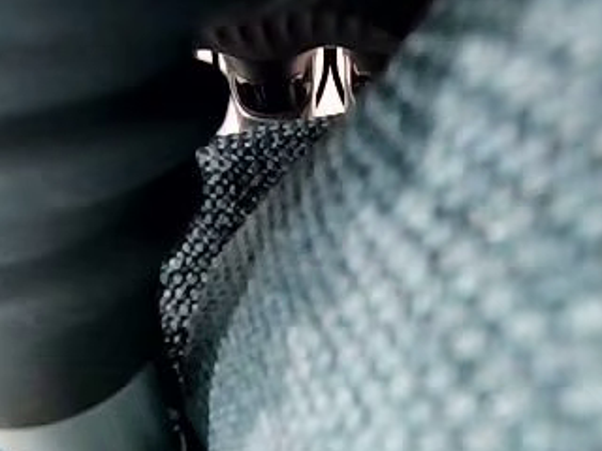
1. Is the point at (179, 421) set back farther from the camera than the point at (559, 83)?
Yes
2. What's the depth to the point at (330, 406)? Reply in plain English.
The estimated depth of the point at (330, 406) from the camera is 0.064 meters.
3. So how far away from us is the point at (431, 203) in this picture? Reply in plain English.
The point at (431, 203) is at a depth of 0.059 meters.
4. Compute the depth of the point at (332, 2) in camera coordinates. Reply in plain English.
Seen from the camera, the point at (332, 2) lies at a depth of 0.066 meters.
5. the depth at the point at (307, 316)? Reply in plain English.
From the lens, the point at (307, 316) is about 0.069 meters away.
